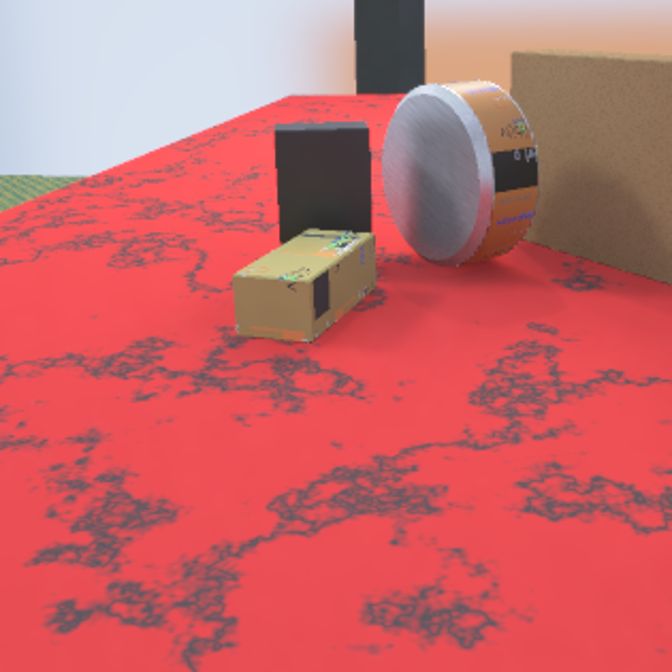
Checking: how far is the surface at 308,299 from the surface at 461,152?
11.1 centimeters
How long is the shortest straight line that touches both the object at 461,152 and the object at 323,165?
1.3 centimeters
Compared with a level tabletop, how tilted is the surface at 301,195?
90 deg
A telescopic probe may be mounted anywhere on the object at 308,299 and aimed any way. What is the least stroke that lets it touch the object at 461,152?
3.9 centimeters
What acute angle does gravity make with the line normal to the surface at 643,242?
90 deg
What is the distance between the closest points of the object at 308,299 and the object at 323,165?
1.6 centimeters
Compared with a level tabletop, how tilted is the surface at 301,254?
0 deg
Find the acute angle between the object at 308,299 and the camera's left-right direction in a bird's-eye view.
69 deg
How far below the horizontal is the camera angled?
20 deg
